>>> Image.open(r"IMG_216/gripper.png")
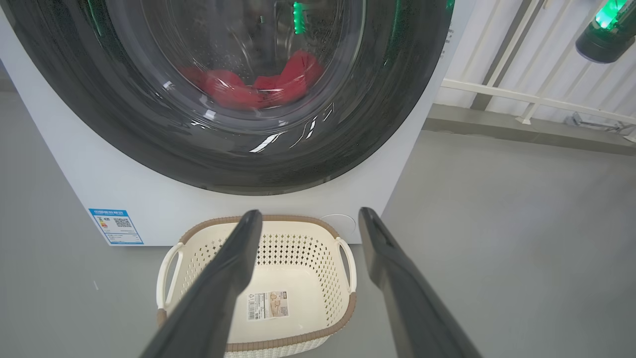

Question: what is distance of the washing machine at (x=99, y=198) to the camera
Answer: 0.422 m

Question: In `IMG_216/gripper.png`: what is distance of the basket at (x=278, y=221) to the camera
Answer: 0.494 m

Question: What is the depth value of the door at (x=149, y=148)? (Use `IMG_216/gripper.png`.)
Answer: 0.335 m

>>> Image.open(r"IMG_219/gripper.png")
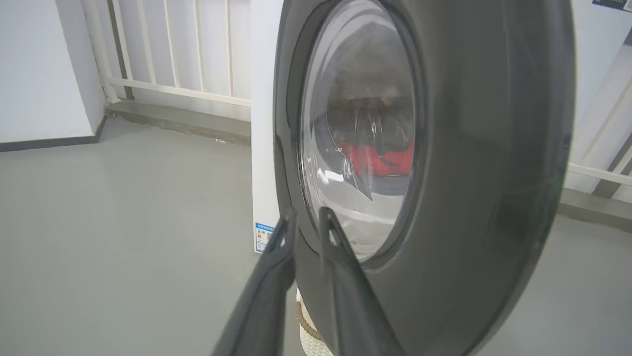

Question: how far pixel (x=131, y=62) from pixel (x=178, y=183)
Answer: 1.085 m

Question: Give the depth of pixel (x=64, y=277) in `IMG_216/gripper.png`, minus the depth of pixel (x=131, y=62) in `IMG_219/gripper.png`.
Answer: -1.027 m

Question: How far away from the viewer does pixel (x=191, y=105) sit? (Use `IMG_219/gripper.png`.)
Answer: 1.608 m

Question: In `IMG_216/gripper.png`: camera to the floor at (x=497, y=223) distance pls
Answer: 0.818 m

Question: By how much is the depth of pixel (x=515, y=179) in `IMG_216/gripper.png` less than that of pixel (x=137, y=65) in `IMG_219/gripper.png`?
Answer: 0.427 m

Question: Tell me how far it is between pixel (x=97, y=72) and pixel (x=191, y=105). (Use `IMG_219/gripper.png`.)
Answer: 0.600 m

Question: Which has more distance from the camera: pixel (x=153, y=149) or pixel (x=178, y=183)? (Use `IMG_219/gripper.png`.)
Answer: pixel (x=153, y=149)

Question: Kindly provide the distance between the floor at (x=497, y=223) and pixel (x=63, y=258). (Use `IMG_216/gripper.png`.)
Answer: 1.213 m

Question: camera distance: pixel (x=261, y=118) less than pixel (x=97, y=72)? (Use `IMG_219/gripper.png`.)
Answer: yes

